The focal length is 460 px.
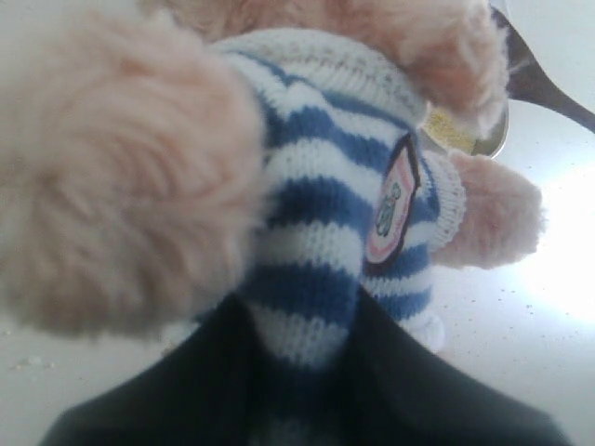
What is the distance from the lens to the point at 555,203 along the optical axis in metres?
0.52

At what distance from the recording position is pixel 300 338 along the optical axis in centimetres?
8.9

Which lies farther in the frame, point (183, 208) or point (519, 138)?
point (519, 138)

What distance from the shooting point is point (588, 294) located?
50.4 cm

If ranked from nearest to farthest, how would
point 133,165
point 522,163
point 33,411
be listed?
point 133,165
point 33,411
point 522,163

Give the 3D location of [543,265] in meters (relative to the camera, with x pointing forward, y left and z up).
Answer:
(0.470, -0.252, -0.064)

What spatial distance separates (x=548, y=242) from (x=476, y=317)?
0.523 feet

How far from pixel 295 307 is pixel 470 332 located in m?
0.34

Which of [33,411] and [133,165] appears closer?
[133,165]

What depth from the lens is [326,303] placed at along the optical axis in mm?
88

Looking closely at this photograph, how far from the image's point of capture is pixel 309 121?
0.10 meters

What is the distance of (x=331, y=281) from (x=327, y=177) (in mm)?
21

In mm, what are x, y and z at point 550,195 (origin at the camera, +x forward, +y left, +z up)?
(518, -286, 8)

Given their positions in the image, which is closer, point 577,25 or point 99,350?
point 99,350

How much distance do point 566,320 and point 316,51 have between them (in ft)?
1.53

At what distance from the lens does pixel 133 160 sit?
3.42 inches

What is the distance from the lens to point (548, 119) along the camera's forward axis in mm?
566

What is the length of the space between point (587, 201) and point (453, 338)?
319 mm

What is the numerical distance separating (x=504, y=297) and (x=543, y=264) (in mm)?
84

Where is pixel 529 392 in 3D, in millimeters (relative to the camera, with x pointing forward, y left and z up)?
(406, -205, -167)

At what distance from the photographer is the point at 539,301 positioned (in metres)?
0.45

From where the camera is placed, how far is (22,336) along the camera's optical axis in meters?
0.21

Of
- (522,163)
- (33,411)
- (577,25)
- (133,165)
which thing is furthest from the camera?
(577,25)
